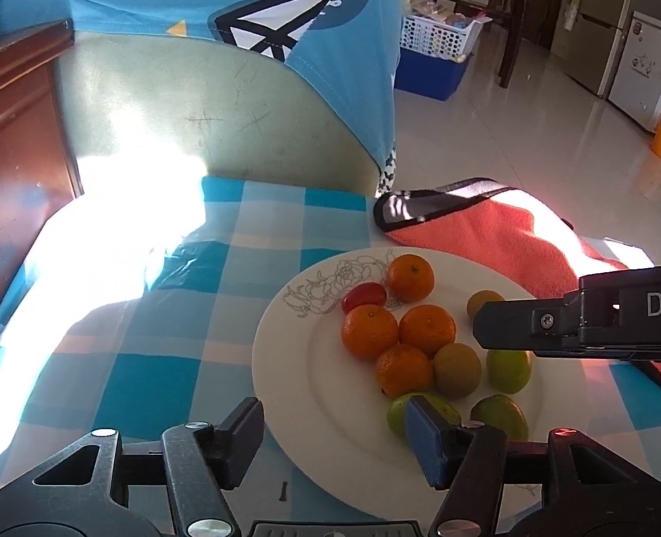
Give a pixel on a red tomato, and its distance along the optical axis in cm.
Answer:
(364, 296), 26.2 cm

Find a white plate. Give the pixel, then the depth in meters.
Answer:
(301, 366), 0.232 meters

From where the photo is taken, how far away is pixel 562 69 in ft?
9.310

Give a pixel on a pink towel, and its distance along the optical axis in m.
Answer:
(495, 234), 0.335 m

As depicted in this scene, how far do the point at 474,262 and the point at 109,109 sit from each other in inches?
13.80

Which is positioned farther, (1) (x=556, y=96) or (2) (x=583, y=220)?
(1) (x=556, y=96)

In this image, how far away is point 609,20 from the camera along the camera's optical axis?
2.102 meters

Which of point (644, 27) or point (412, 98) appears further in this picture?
point (644, 27)

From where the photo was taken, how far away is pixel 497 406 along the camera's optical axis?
196mm

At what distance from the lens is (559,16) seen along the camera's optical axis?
2904mm

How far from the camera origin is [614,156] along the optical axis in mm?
1565

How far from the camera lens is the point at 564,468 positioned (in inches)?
2.77

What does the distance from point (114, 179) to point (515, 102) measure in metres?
1.974

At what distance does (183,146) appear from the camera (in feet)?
1.226

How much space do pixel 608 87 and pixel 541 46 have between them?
1450mm

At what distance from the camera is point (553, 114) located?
181.5cm

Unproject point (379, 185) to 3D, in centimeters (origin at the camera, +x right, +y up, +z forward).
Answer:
(5.0, 8.5, 42.6)

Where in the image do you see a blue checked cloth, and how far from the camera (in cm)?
(153, 343), 24.6 cm

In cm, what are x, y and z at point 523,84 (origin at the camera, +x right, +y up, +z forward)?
(113.1, 111.5, 217.5)

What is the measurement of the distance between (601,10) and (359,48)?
317.1 centimetres

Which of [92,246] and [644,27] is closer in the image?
[92,246]
